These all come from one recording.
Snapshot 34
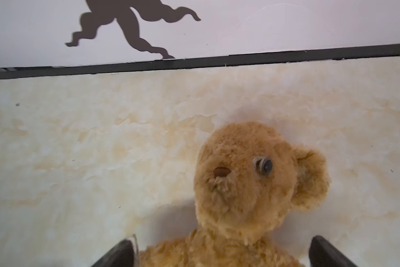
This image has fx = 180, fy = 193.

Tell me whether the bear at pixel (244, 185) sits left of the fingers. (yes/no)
No

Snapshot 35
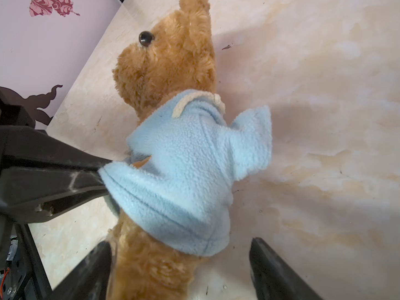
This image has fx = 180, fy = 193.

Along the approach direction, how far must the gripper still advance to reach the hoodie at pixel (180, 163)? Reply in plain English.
Something like 3.1 cm.

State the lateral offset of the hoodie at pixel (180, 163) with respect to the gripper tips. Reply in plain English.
Roughly 0.2 cm to the right for the hoodie at pixel (180, 163).

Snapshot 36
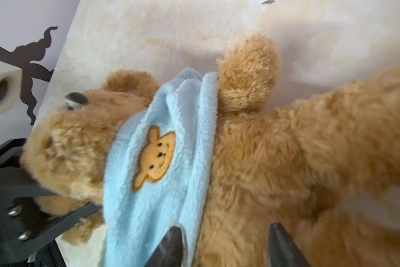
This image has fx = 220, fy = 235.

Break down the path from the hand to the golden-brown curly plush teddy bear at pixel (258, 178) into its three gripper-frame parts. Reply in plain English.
The golden-brown curly plush teddy bear at pixel (258, 178) is 2.0 cm to the right, 0.2 cm up and 3.0 cm forward.

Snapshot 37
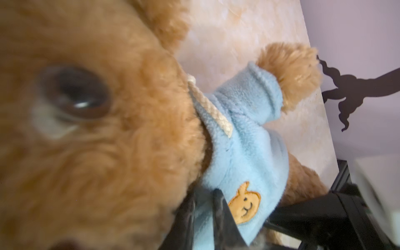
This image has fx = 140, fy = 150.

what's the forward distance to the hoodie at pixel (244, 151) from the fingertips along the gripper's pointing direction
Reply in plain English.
I'd say 1.7 cm.

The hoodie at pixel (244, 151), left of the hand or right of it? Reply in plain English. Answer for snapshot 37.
Confirmed: right.

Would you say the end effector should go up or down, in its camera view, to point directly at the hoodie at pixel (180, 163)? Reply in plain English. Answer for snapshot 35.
Shift up, then it points at the hoodie at pixel (180, 163).

